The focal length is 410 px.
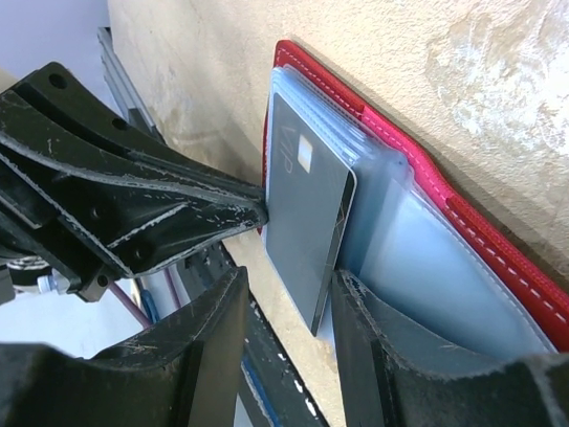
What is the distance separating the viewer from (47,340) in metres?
2.498

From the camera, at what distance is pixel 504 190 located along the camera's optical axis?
9.6 centimetres

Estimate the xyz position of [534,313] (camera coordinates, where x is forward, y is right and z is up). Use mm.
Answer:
(89, 55, -22)

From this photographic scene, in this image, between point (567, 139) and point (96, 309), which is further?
point (96, 309)

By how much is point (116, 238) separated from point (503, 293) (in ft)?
0.557

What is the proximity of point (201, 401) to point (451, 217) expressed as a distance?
0.073 m

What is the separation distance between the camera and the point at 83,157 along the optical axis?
0.174 m

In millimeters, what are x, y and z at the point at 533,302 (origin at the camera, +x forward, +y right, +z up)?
(88, 55, -20)

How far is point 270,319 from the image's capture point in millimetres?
249

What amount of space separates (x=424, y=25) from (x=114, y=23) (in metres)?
0.481

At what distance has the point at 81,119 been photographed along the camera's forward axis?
0.184 m

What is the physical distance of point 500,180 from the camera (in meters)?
0.096

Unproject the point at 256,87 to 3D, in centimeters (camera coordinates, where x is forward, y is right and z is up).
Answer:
(19.8, -1.3, 6.0)

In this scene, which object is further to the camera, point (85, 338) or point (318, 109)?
point (85, 338)

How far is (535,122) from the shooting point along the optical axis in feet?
0.282

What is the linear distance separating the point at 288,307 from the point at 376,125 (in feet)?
0.423

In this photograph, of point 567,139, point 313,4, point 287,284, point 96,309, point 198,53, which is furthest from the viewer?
point 96,309

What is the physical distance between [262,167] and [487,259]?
132mm

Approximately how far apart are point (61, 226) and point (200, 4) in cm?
14.4

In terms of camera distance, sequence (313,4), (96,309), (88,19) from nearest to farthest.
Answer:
(313,4), (88,19), (96,309)

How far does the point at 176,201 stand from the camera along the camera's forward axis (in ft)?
0.618

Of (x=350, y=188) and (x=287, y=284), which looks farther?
(x=287, y=284)

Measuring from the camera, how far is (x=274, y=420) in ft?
0.882
